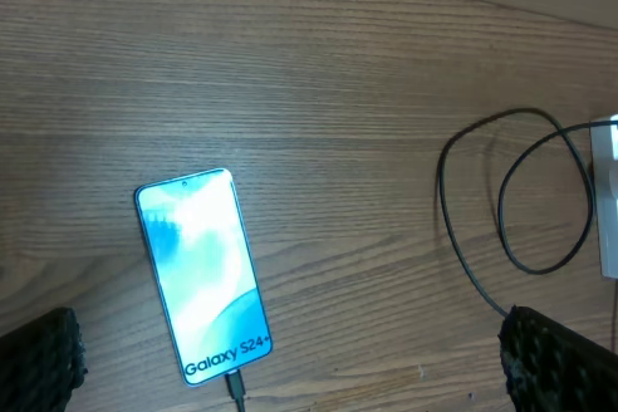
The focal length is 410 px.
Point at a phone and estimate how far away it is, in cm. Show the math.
Position in the image: (190, 212)
Opposite edges: (180, 178), (229, 370)
Span in the image = √((229 − 180)² + (370 − 178)²) = 198 px
Physical span ≈ 15.5 cm
Depth = focal length × physical span ÷ span in the image = 410 × 15.5 ÷ 198 = 32.1 cm
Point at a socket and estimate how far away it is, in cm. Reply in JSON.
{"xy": [613, 140], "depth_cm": 50.2}
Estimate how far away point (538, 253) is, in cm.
47.4
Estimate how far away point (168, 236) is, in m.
0.31
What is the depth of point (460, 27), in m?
0.44
